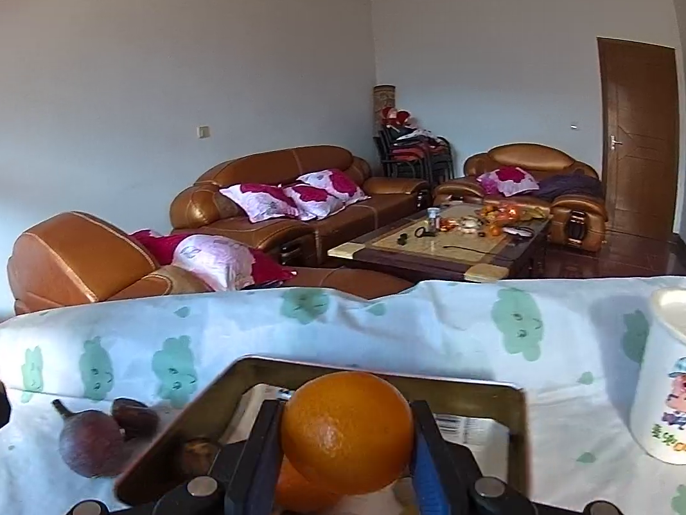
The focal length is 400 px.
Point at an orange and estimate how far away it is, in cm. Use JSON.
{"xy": [347, 433], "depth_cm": 9.8}
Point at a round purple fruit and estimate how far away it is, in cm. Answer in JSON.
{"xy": [90, 443], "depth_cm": 21.1}
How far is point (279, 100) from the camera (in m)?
3.112
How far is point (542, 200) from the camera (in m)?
2.933
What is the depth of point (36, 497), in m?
0.198
